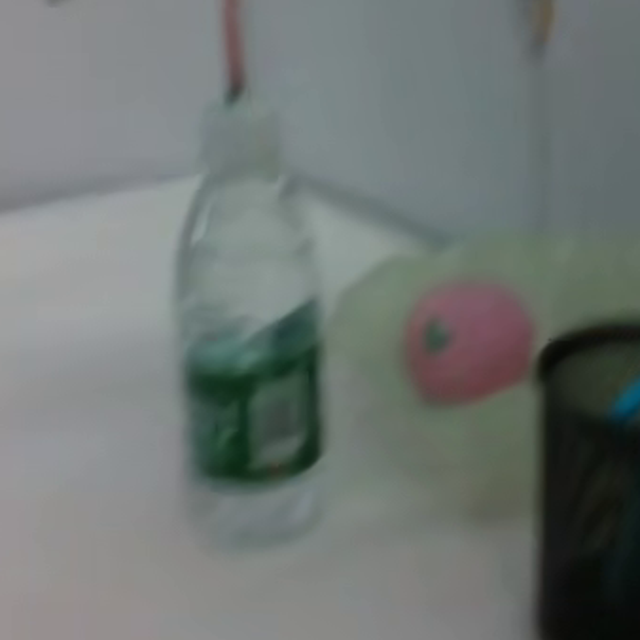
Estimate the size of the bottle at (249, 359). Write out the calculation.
Physical span ≈ 18.4 cm
Endpoints: (233, 103), (262, 542)
Span in pixels = √((262 − 233)² + (542 − 103)²) = 440 px
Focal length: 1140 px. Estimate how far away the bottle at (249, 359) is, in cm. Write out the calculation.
Distance from the camera = focal length × physical span ÷ span in pixels = 1140 × 18.4 ÷ 440 = 47.7 cm
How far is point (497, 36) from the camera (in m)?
0.724
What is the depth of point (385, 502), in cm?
51.4
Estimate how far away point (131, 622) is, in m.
0.443
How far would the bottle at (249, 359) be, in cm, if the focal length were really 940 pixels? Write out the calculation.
Distance from the camera = focal length × physical span ÷ span in pixels = 940 × 18.4 ÷ 440 = 39.3 cm
